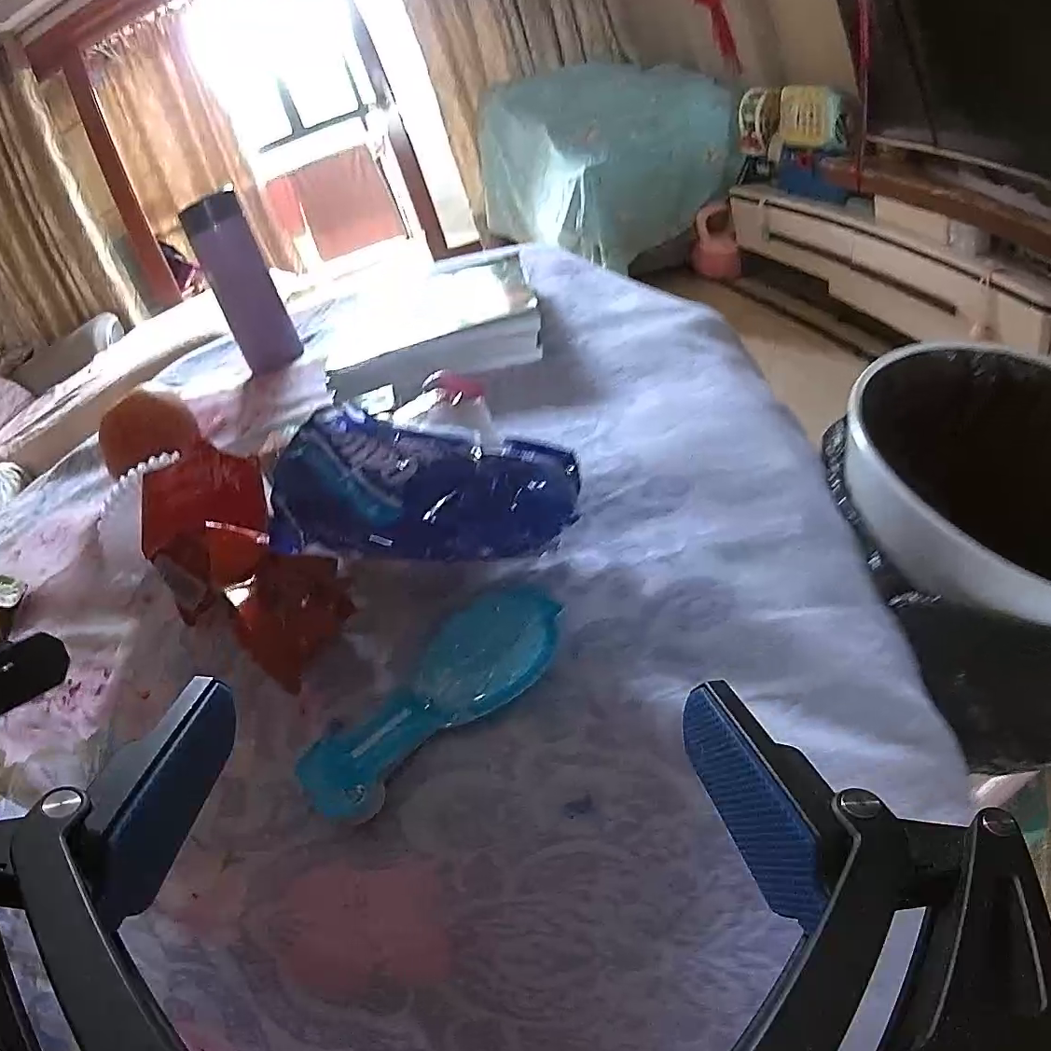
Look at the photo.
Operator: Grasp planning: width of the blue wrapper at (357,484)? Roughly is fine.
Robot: 4 cm
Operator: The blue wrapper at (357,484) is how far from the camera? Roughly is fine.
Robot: 18 cm
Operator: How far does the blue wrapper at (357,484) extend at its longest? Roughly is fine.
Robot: 10 cm
